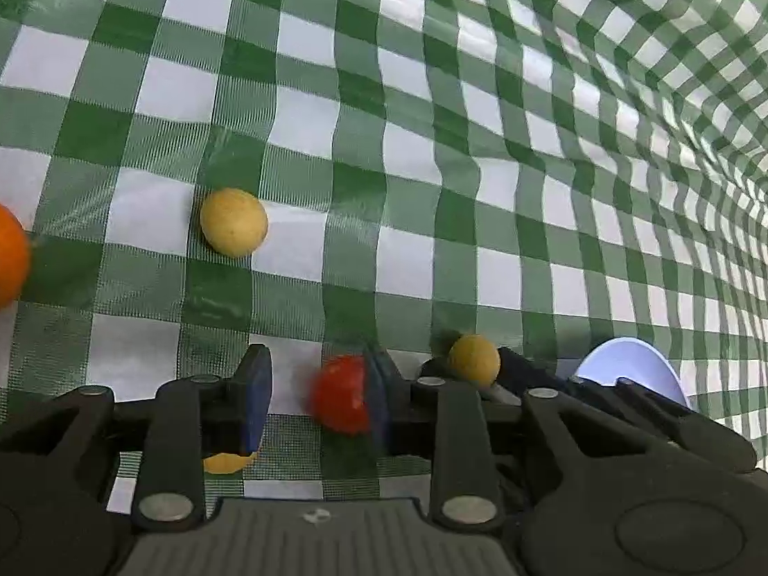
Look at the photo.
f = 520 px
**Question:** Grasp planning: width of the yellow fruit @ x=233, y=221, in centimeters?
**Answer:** 2.7

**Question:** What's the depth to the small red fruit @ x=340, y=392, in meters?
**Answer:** 0.184

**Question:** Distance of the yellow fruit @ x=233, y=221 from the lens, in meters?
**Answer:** 0.188

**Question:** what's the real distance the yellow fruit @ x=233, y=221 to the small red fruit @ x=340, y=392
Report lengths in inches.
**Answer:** 2.9

